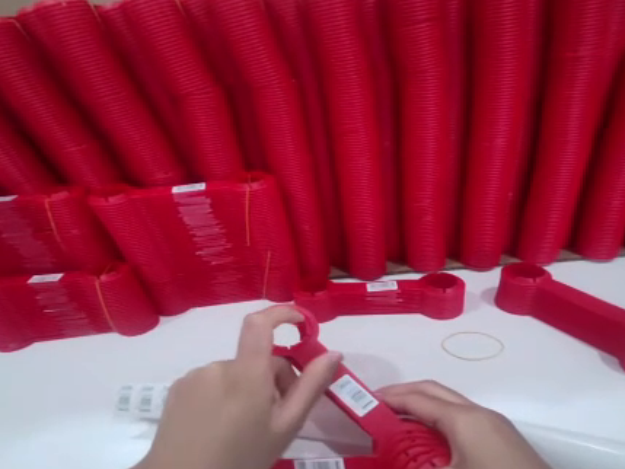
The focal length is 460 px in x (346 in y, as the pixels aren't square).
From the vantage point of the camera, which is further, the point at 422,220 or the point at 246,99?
the point at 422,220

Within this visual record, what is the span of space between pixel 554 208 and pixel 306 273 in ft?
0.810

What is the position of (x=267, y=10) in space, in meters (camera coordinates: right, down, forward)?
(-0.033, -0.219, 0.336)

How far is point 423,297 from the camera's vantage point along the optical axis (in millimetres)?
401

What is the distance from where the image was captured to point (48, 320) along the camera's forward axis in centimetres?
41.7

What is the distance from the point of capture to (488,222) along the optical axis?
441 mm

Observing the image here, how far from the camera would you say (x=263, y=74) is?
13.64 inches

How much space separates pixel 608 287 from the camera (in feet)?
1.381

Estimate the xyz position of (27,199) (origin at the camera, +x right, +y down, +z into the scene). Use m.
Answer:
(-0.240, -0.039, 0.389)

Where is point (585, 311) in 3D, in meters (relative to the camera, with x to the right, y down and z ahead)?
(0.203, 0.076, 0.342)

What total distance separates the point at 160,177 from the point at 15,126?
0.409 feet

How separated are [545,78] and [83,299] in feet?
1.500

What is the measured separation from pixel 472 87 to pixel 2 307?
464 mm

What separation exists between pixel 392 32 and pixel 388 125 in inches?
3.64

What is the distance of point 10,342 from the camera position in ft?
1.382

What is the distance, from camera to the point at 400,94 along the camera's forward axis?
1.206 feet

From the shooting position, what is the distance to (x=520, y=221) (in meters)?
0.453

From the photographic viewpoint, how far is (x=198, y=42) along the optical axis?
34.4 centimetres

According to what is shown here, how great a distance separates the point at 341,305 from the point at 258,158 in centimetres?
18.7
